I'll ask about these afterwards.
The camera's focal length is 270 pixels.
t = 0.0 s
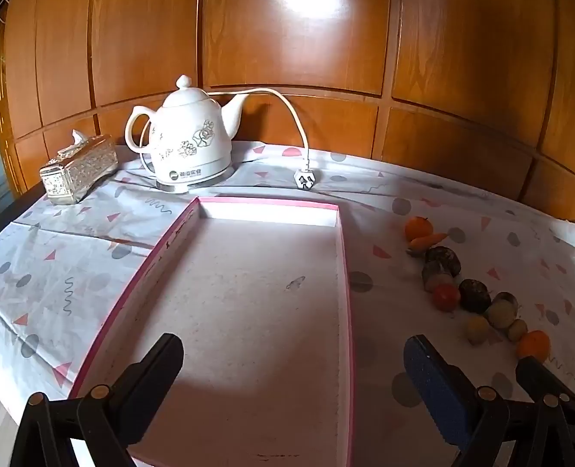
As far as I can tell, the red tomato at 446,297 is 22.2 cm from the camera.
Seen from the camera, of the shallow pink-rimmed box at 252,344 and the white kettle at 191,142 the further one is the white kettle.
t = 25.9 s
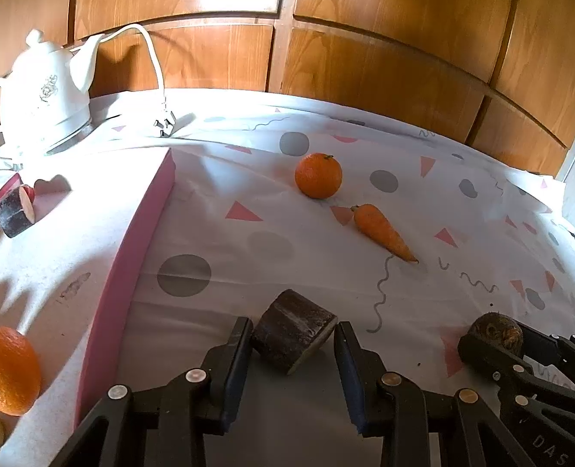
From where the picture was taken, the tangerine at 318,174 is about 20.0 cm away.
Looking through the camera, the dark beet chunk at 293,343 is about 9.4 cm away.
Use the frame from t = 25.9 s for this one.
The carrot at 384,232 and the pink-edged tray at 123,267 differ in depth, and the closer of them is the pink-edged tray.
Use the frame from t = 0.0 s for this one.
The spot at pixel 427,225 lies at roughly 30.8 cm from the camera.
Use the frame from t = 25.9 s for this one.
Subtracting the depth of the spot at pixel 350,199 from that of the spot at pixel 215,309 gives -10.1 cm.
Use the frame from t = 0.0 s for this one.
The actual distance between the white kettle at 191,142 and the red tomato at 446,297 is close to 40.1 cm.
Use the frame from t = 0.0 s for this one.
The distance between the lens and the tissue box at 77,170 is 39.9 cm.
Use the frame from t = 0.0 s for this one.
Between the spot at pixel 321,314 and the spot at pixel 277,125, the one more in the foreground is the spot at pixel 321,314.
